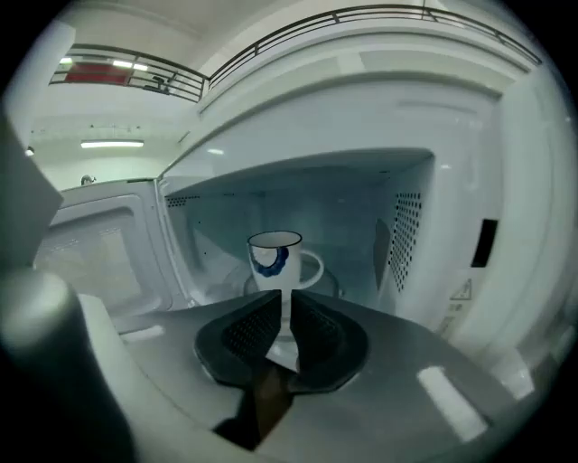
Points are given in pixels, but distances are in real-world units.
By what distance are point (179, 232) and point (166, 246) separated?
0.097 feet

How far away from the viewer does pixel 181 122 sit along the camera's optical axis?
153.1 cm

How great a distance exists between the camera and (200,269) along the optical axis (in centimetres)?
22.2

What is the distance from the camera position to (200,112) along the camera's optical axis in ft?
5.40

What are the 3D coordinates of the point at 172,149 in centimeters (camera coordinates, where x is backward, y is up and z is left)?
(-230.7, 176.5, 262.9)

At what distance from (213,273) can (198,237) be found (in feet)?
0.26

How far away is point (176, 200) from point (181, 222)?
3.6 centimetres

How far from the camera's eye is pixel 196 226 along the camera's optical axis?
0.705 ft

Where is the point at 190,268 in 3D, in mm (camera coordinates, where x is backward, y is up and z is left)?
(-201, -71, 169)

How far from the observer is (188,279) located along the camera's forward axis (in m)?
0.20

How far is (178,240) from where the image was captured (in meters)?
0.18

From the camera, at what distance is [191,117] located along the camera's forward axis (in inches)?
63.41

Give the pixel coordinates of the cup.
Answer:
(275, 258)

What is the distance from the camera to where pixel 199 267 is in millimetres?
220
